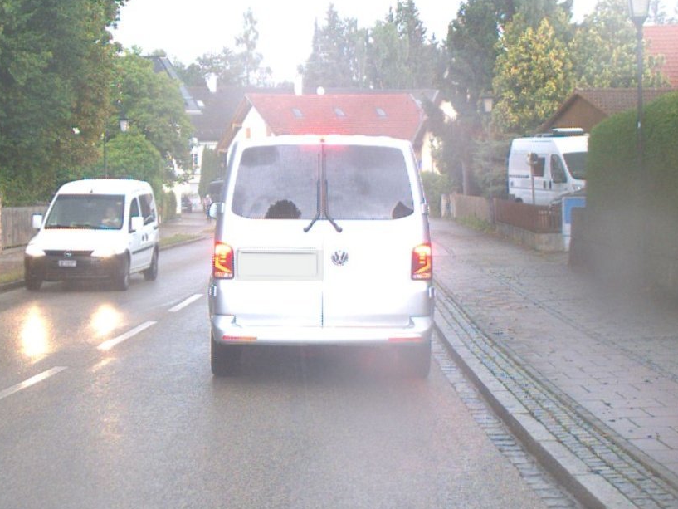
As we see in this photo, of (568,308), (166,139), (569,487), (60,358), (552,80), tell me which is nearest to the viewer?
(569,487)

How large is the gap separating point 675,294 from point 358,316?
26.6 ft

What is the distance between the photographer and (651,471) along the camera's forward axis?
7064 millimetres

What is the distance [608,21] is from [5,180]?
22.6 meters

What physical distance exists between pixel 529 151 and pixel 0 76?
1550 centimetres

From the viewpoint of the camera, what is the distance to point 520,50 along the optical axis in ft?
151

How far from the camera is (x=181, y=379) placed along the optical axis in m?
10.9

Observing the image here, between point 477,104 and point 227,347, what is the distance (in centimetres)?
3917

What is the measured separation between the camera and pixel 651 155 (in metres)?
18.7

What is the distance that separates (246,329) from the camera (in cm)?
1047

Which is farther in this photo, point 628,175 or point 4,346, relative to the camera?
point 628,175

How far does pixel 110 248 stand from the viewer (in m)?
21.6

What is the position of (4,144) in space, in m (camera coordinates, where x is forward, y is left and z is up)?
(32.64, 8.27, 2.59)

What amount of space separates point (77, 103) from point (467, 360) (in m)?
30.8

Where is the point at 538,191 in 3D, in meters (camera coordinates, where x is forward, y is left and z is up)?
(38.94, -5.71, 1.73)

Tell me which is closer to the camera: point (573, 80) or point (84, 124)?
point (84, 124)

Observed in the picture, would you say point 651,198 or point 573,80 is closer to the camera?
point 651,198

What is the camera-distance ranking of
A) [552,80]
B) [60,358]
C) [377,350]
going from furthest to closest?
1. [552,80]
2. [60,358]
3. [377,350]

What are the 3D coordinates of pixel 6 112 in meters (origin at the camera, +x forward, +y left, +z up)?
(32.89, 8.31, 3.36)

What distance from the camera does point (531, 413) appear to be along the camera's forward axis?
9.10 metres

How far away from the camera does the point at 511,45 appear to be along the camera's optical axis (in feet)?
155

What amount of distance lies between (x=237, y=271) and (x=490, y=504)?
4064mm

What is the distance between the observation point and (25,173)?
3754cm
